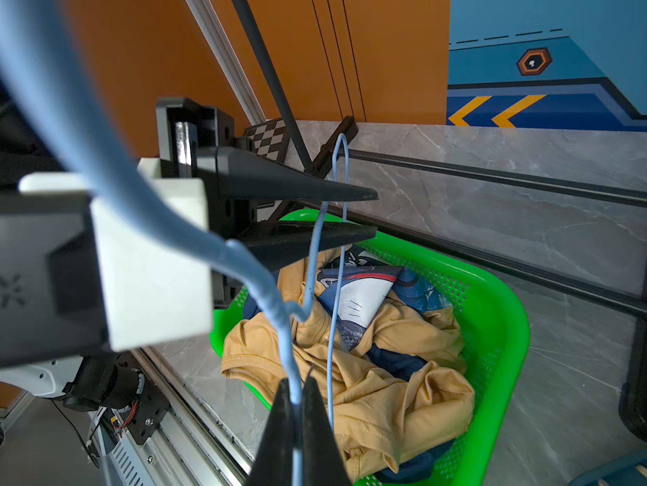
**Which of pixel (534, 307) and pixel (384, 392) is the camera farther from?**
Pixel (534, 307)

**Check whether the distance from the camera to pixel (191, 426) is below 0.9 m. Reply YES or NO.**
YES

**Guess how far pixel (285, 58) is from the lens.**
~0.718 m

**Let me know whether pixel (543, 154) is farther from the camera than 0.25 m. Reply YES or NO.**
YES

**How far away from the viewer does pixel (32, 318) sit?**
~0.044 m

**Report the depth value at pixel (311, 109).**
~0.816 m

